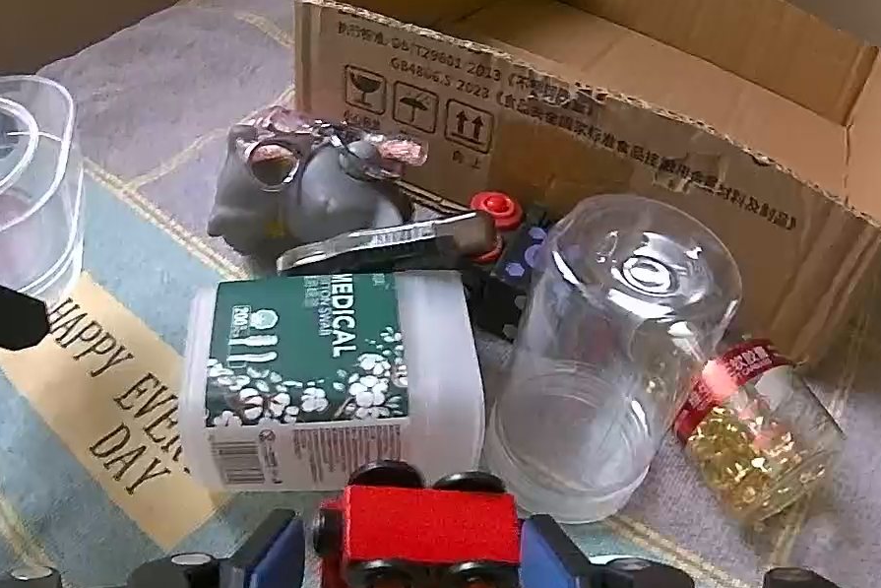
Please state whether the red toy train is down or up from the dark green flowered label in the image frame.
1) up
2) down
2
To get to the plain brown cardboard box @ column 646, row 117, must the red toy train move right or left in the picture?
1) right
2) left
1
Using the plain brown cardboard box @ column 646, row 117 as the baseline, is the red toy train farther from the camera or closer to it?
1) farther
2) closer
2
